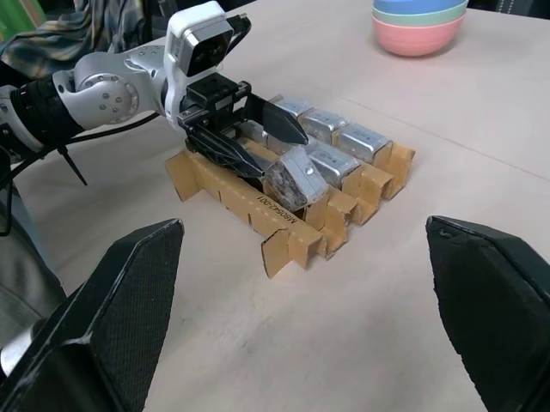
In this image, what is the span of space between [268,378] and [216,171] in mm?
177

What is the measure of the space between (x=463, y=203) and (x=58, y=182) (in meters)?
0.43

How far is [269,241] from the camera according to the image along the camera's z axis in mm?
254

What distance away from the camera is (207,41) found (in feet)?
0.84

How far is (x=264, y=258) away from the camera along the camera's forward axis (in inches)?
10.25

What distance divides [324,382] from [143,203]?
0.24 m

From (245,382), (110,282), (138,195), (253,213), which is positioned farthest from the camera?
(138,195)

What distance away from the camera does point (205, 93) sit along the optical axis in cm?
28.3

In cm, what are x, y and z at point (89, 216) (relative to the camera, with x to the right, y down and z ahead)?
(-18.8, 1.4, 35.0)

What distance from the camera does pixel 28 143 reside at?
315 mm

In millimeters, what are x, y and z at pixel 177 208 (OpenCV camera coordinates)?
(-94, 5, 344)

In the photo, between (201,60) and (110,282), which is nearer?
(110,282)

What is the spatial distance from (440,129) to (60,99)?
1.301 feet

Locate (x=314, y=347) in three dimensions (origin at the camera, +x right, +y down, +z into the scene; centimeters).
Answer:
(3.1, 10.0, 23.4)

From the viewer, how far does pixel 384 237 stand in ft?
0.95

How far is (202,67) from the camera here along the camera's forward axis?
286mm

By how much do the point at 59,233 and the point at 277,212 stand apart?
230 millimetres

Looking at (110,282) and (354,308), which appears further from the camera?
(354,308)

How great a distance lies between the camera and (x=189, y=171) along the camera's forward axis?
33.6 cm

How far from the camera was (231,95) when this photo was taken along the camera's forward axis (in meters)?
0.29

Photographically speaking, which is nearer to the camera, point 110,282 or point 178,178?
point 110,282

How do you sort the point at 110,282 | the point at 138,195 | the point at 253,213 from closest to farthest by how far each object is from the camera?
the point at 110,282 < the point at 253,213 < the point at 138,195

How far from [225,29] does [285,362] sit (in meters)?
0.25
